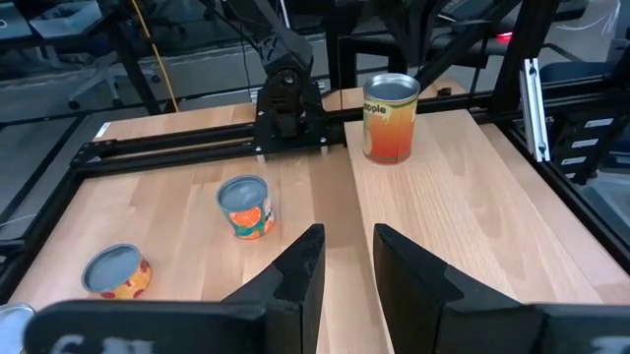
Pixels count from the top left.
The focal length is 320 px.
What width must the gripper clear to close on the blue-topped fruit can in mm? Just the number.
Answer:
57
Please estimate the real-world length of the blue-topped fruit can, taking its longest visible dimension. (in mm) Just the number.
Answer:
82
